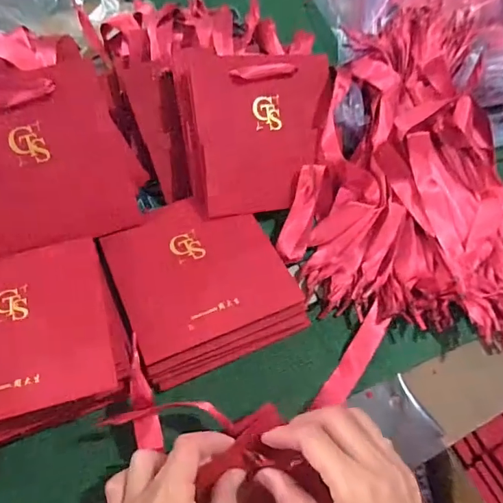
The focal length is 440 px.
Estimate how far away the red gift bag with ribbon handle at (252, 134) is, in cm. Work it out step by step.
Edge pixels: (252, 54), (252, 213)
Real size ≈ 14.9 cm
Size in pixels = 213 - 54 = 159 px
Depth = focal length · real size / size in pixels = 440 · 14.9 / 159 = 41.2 cm
